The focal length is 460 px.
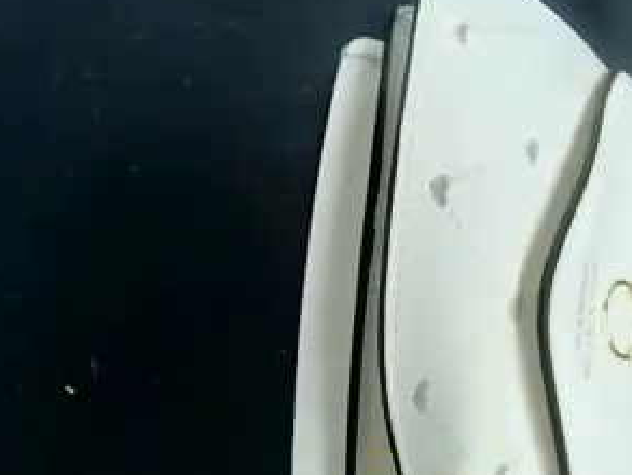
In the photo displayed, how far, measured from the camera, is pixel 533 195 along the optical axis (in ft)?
0.380

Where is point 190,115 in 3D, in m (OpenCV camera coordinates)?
(-0.042, -0.040, 0.143)

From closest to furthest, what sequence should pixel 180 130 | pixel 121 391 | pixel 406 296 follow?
pixel 406 296 < pixel 121 391 < pixel 180 130

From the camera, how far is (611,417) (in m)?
0.110

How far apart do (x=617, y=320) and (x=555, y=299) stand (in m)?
0.031

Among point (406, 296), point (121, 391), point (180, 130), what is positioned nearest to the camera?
point (406, 296)

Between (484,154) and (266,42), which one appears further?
(266,42)

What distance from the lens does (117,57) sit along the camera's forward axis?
140mm

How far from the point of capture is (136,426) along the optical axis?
0.118 meters

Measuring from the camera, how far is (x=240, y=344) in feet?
0.433

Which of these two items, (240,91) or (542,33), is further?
(240,91)

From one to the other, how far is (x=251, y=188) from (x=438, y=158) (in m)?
0.062

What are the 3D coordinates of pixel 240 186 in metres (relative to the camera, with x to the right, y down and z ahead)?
(-0.024, -0.016, 0.143)

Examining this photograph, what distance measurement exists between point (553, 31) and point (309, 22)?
88 mm

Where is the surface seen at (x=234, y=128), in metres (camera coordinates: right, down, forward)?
(-0.028, -0.036, 0.147)

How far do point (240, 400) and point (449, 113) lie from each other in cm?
9.8

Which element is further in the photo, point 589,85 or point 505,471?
point 589,85

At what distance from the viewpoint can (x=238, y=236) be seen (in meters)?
0.139

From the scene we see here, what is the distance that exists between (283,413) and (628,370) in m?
0.111

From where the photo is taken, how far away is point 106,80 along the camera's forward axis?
137 millimetres

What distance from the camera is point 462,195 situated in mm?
107

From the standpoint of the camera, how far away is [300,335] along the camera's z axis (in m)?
0.138

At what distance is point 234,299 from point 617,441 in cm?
12.8
